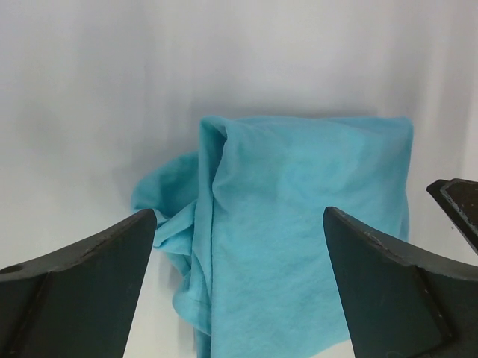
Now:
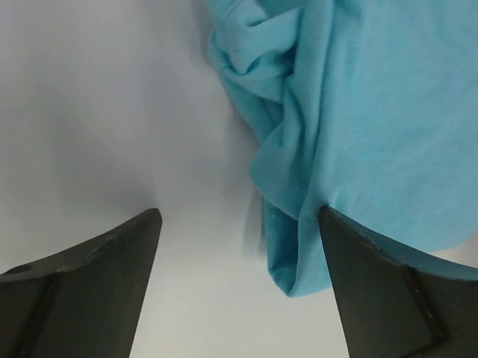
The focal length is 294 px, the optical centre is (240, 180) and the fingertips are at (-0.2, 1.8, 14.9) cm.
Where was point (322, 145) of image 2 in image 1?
[216, 288]
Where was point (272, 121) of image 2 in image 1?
[189, 266]
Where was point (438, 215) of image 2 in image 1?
[334, 319]
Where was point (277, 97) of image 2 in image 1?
[188, 252]
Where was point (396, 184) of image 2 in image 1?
[290, 300]
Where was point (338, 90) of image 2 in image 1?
[223, 252]
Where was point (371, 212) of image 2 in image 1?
[269, 325]
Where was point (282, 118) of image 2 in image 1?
[191, 268]
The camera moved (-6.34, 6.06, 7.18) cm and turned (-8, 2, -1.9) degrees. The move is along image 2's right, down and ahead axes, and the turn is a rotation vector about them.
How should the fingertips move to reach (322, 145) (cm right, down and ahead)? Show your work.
Match in image 1: (216, 288)
Lens distortion: small
Corrected for the turn = (216, 288) rotated by (8, -2, 1.9) degrees = (204, 243)
Parallax in x = 204 - 322 = -118 px
Pixels from centre = 204 - 240 = -36 px
Depth = (focal length * move right - pixels from centre * move ahead) / parallax = (294 * (-6.34) - (-36) * 7.18) / (-118) = (-1863.96 - (-258.48)) / (-118) = -1605.48 / (-118) = 13.6 cm
Right of the camera = (x - centre x) * depth / focal length = (322 - 240) * 13.6 / 294 = 3.8 cm
Down from the camera = (y - centre y) * depth / focal length = (145 - 180) * 13.6 / 294 = -1.6 cm
From the fingertips = (right, down, depth) - fingertips = (3.8, -1.6, 13.6) - (-0.2, 1.8, 14.9) = (4.0, -3.4, -1.3) cm
Between the fingers? no
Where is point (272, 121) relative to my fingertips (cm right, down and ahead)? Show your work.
Match in image 1: (189, 266)
Lens distortion: small
Corrected for the turn = (189, 266) rotated by (8, -2, 1.9) degrees = (178, 221)
Parallax in y = 221 - 121 = 100 px
Pixels from centre = 221 - 180 = 41 px
Depth = (focal length * move down - pixels from centre * move ahead) / parallax = (294 * 6.06 - 41 * 7.18) / 100 = (1781.64 - 294.38) / 100 = 1487.26 / 100 = 14.9 cm
Right of the camera = (x - centre x) * depth / focal length = (272 - 240) * 14.9 / 294 = 1.6 cm
Down from the camera = (y - centre y) * depth / focal length = (121 - 180) * 14.9 / 294 = -3.0 cm
From the fingertips = (right, down, depth) - fingertips = (1.6, -3.0, 14.9) - (-0.2, 1.8, 14.9) = (1.8, -4.8, 0.0) cm
Between the fingers? no
